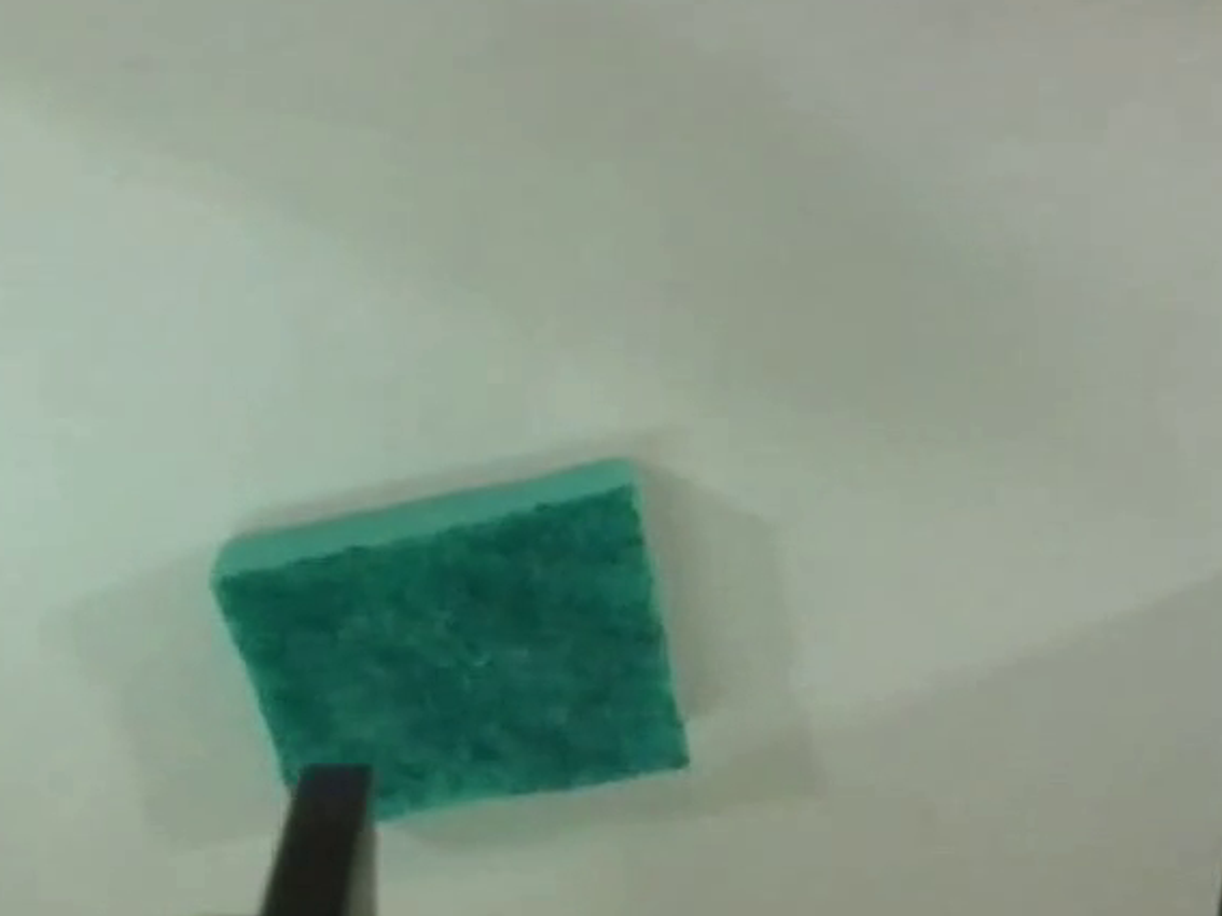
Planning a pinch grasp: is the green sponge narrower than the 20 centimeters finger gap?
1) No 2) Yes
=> 2
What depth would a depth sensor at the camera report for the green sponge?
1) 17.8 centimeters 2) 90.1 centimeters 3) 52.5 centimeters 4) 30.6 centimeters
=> 4
